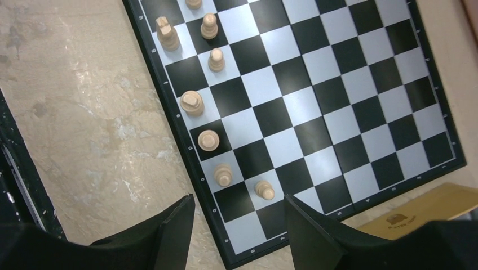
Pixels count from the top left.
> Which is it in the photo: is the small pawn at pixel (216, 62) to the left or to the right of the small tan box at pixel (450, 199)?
left
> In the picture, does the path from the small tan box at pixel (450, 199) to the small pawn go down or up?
up
